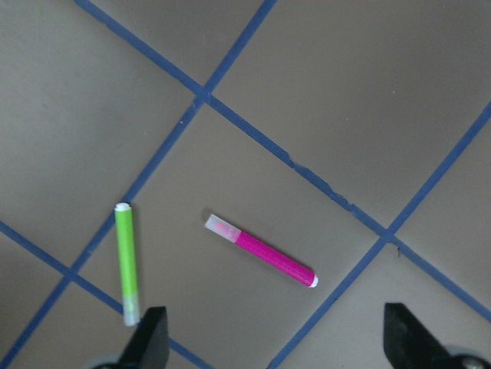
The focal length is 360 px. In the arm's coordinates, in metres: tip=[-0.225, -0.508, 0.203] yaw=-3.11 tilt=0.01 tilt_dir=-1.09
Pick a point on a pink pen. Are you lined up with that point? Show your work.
Pink pen: pixel (215, 224)
Going straight down, the gripper lands at: (259, 218)
Error right in the image ≈ -0.045 m
Error up in the image ≈ -0.004 m
Image right, in the arm's axes = (cos(yaw), sin(yaw)) = (cos(-3.11), sin(-3.11)) = (-1.000, -0.032)
Image up, in the arm's axes = (-sin(yaw), cos(yaw)) = (0.032, -1.000)
Move = error right × image right + error up × image up = -0.045 × (-1.000, -0.032) + (-0.004) × (0.032, -1.000) = (0.045, 0.005) m
Goal = tip + move = (-0.225, -0.508) + (0.045, 0.005) = (-0.180, -0.503) m
Length of the move = √(0.045² + 0.005²) = 0.045 m
Lined up (within 0.02 m)? 0.045 ≥ 0.02, so no
